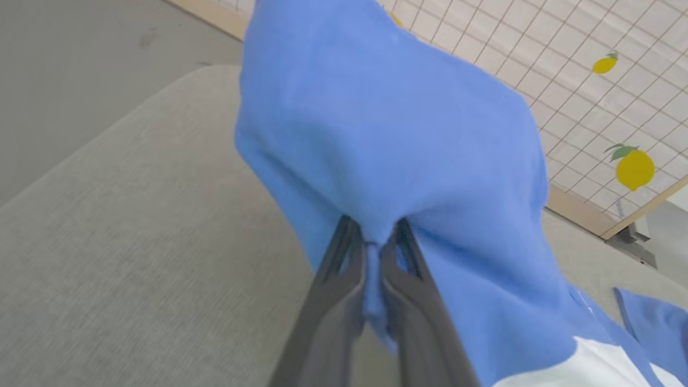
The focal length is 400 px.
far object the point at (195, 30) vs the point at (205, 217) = The point at (195, 30).
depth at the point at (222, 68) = 417 mm.
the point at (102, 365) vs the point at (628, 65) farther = The point at (628, 65).
